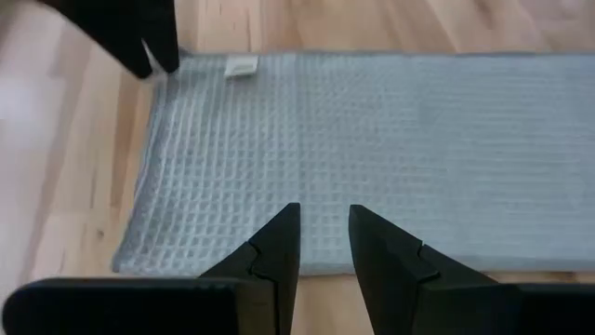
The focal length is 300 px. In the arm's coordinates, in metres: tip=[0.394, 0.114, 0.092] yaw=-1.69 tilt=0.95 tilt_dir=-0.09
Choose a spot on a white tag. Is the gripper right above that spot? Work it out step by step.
White tag: pixel (241, 68)
Where the gripper would land: (324, 275)
Offset right in the picture ≈ -0.060 m
Offset up in the picture ≈ 0.159 m
Picture right, in the arm's axes = (cos(yaw), sin(yaw)) = (cos(-1.69), sin(-1.69)) = (-0.119, -0.993)
Picture up, in the arm's axes = (-sin(yaw), cos(yaw)) = (0.993, -0.119)
Move = offset right × picture right + offset up × picture up = -0.060 × (-0.119, -0.993) + 0.159 × (0.993, -0.119) = (0.165, 0.041) m
Target = tip + move = (0.394, 0.114) + (0.165, 0.041) = (0.559, 0.155) m
Length of the move = √(0.165² + 0.041²) = 0.170 m
Lined up (within 0.02 m)? 0.170 ≥ 0.02, so no
